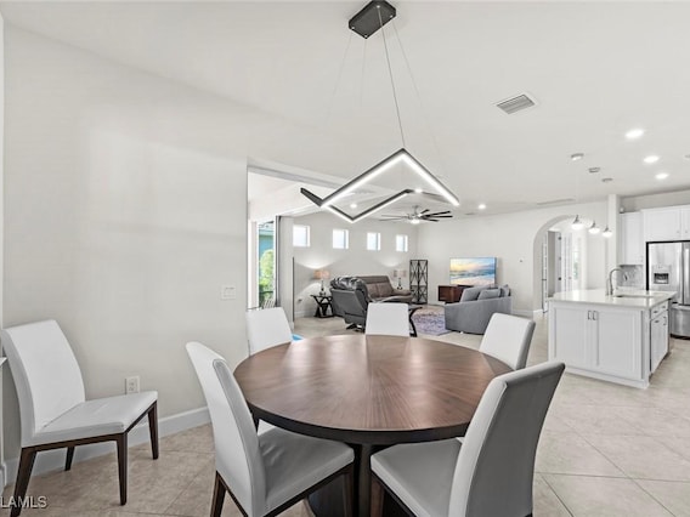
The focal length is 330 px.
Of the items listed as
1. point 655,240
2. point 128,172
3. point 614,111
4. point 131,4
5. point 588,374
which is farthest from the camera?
point 655,240

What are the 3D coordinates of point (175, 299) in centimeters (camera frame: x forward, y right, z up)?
(253, -128, -31)

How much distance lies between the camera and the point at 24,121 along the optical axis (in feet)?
6.66

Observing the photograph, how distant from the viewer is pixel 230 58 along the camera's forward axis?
2194 millimetres

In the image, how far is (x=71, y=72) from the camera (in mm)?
2169

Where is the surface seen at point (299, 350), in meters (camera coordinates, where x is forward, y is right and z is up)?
(2.20, -0.30, -0.61)

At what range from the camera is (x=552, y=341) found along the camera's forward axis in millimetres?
4070

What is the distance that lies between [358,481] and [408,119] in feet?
9.14

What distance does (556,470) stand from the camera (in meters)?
2.07

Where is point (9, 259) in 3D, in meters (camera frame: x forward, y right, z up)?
(1.97, -1.94, 0.00)

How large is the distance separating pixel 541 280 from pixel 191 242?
866cm

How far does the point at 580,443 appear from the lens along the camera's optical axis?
237 centimetres

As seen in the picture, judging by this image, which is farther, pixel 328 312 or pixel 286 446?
pixel 328 312

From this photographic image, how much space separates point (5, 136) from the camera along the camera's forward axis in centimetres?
197

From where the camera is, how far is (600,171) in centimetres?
467

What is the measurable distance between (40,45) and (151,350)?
2.05 metres

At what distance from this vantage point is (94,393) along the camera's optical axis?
7.25 ft

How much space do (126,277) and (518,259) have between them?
28.0 ft

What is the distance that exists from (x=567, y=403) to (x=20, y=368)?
4.06m

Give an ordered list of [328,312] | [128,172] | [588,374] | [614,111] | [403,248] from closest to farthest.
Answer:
[128,172] < [614,111] < [588,374] < [328,312] < [403,248]

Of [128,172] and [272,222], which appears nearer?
[128,172]

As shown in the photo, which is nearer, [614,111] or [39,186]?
[39,186]

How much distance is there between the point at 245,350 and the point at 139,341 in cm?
85
